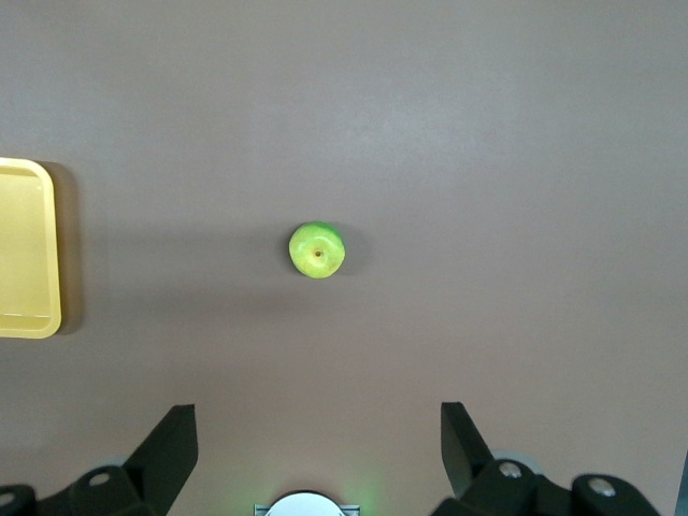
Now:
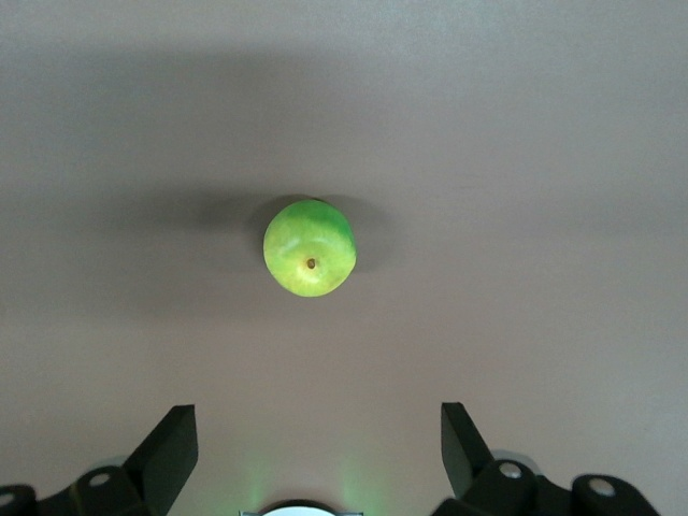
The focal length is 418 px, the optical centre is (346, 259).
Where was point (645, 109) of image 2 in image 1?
[509, 167]
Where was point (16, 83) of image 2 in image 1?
[154, 158]
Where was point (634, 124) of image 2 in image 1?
[505, 175]
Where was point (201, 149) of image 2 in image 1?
[253, 194]
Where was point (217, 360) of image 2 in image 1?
[248, 347]
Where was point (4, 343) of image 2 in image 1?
[99, 333]
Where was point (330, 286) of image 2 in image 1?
[329, 269]
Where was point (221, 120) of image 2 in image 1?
[266, 177]
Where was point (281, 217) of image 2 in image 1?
[299, 228]
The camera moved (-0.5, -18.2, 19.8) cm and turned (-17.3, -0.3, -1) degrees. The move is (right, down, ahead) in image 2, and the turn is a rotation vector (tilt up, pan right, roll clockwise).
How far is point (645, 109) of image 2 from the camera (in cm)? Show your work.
Same point in image 1: (509, 167)
Lens distortion: small
With the camera's turn undone = (509, 167) rotated by (17.3, 0.3, 1) degrees = (535, 24)
Shift in x = 535 - 645 = -110 px
Pixels from centre = 535 - 346 = 189 px
Depth = (focal length × move right - pixels from centre × move ahead) / shift = (418 × (-0.5) - 189 × 19.8) / (-110) = (-209 - 3742.2) / (-110) = -3951.2 / (-110) = 35.9 cm
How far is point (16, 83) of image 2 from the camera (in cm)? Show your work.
Same point in image 1: (154, 158)
Lens distortion: small
With the camera's turn undone = (154, 158) rotated by (17.3, 0.3, 1) degrees = (134, 5)
Shift in x = 134 - 16 = 118 px
Pixels from centre = 134 - 346 = -212 px
Depth = (focal length × move right - pixels from centre × move ahead) / shift = (418 × (-0.5) - (-212) × 19.8) / 118 = (-209 - (-4197.6)) / 118 = 3988.6 / 118 = 33.8 cm
